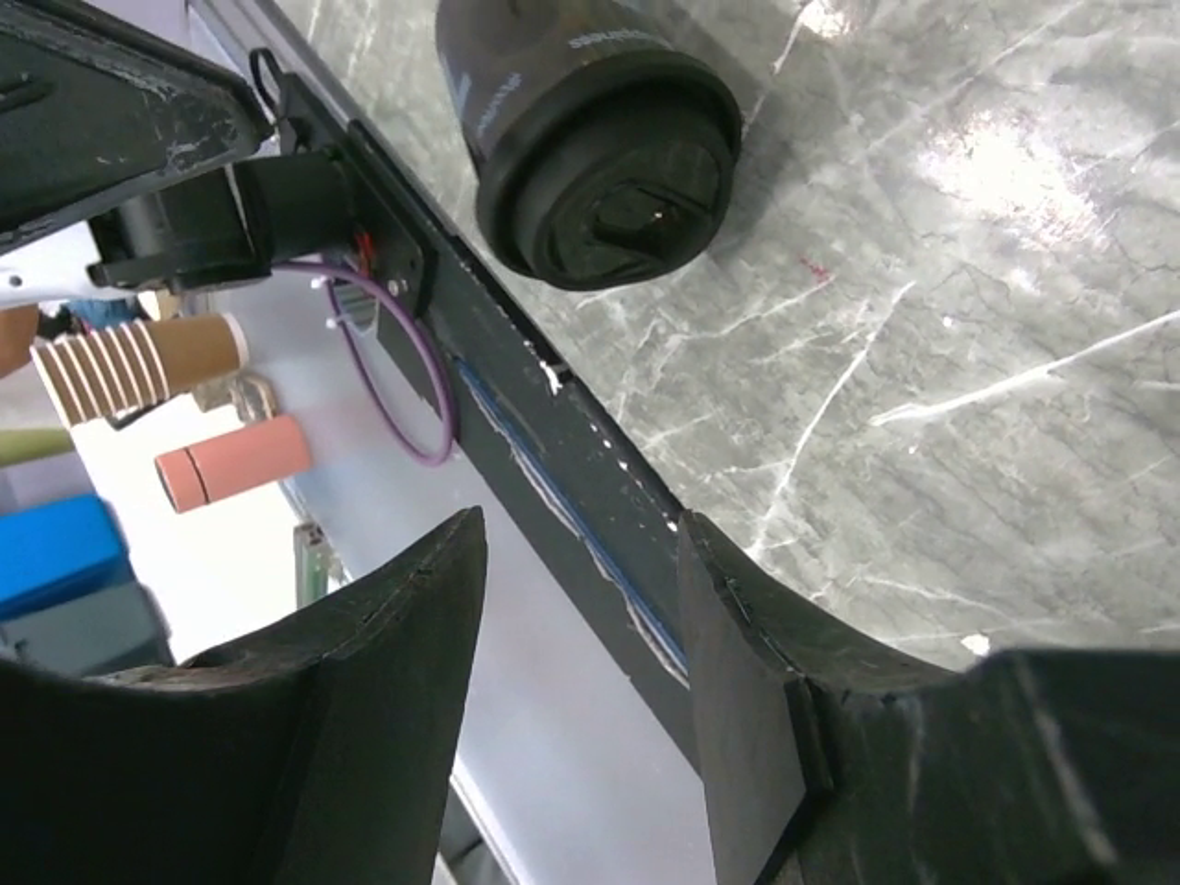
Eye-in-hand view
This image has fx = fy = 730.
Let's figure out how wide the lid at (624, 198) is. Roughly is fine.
71 mm
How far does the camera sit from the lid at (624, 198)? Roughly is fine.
219 mm
